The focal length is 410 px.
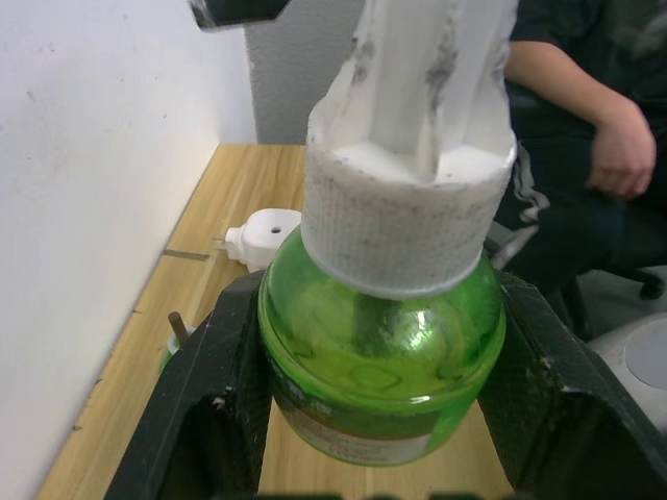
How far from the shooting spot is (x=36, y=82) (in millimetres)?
233

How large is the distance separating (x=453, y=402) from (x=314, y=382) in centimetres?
2.1

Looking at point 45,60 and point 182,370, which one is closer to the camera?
point 182,370

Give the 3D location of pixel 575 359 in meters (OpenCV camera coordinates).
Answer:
(0.036, 0.017, 0.061)

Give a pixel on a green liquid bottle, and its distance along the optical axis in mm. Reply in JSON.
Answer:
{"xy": [380, 354], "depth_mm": 58}

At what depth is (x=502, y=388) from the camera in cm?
7.1

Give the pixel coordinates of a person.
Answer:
[614, 125]

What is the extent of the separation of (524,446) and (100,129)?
323 mm

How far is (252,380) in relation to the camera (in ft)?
0.22

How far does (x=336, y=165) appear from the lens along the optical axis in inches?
2.02

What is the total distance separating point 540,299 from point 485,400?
2.2 centimetres

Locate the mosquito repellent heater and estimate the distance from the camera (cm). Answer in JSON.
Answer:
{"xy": [261, 236], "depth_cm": 35.0}

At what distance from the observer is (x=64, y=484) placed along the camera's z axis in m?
0.26

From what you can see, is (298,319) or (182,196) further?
(182,196)

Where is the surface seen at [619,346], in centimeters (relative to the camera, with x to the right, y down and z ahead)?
(24.1, 8.3, 34.6)

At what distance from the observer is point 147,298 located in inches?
14.74

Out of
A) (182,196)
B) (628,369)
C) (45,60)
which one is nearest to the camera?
(45,60)

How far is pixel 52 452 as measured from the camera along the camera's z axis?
0.27 m

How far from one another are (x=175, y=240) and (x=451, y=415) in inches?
16.02

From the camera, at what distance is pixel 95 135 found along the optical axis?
0.949ft
